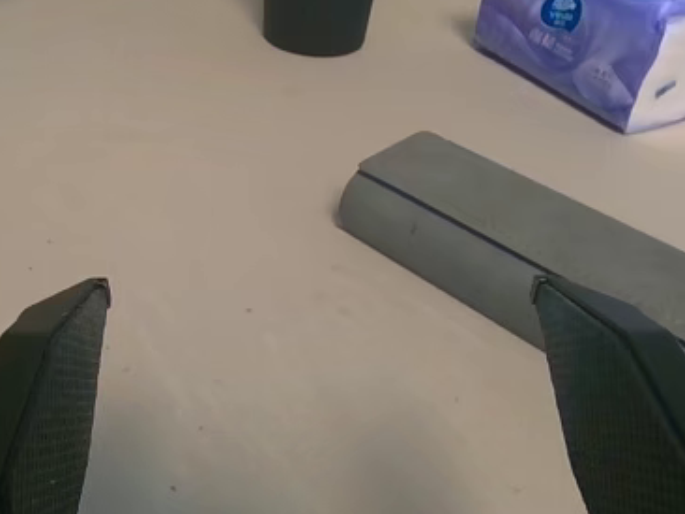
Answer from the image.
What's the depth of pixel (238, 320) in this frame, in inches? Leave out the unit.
10.0
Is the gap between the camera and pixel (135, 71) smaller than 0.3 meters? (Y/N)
N
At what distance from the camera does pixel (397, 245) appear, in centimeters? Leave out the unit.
27.7
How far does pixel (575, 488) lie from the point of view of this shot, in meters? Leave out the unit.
0.217
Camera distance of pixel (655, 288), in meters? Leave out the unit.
0.246
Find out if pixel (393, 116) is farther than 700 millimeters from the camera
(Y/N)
N
